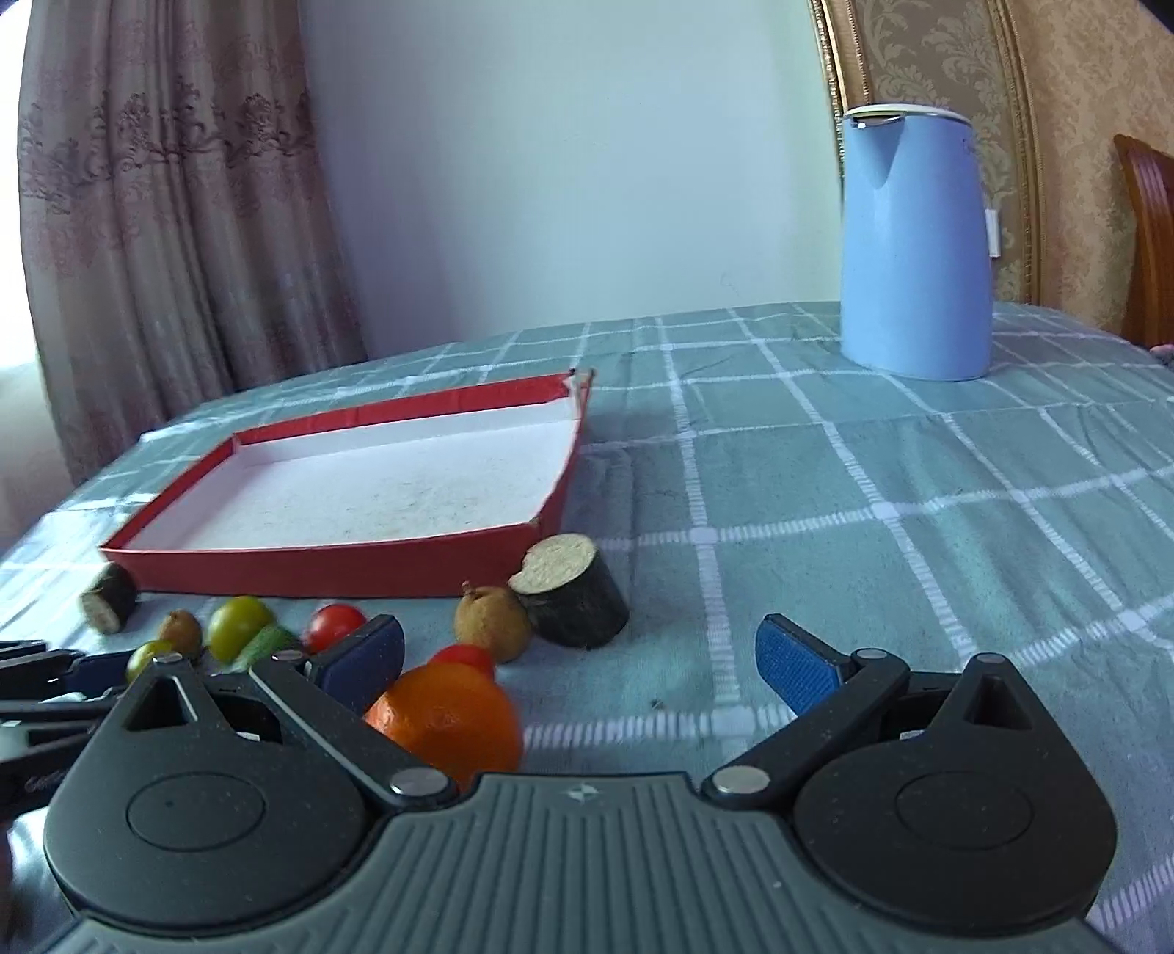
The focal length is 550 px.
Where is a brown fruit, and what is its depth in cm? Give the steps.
Location: (491, 622)
Edge pixels: (453, 623), (531, 624)
Size in the image = sqrt((531 - 453)^2 + (624 - 623)^2) = 78 px
Actual size: about 2.9 cm
Depth = focal length * actual size / size in the image = 550 * 2.9 / 78 = 20.4 cm
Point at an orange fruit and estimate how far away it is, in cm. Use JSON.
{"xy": [447, 721], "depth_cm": 13.1}
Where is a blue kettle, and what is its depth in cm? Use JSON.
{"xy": [914, 243], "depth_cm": 34.0}
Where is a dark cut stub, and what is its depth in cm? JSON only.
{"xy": [571, 600], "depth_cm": 18.8}
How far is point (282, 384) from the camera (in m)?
0.705
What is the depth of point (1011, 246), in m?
0.688
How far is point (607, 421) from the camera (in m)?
0.382
